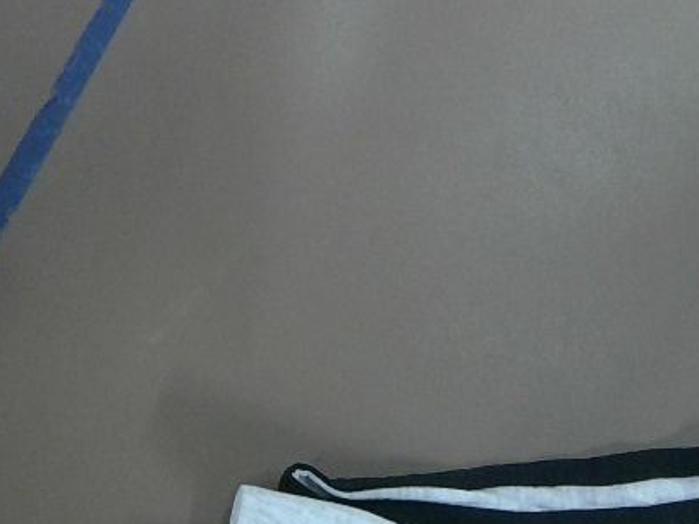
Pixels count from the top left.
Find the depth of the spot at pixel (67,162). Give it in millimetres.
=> 276 millimetres
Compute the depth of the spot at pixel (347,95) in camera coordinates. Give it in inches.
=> 12.5 inches
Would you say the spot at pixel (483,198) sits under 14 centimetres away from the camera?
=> no
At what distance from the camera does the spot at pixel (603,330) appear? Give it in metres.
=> 0.324 metres
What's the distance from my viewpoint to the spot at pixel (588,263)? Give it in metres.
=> 0.329 metres
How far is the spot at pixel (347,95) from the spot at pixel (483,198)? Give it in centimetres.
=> 6.8 centimetres
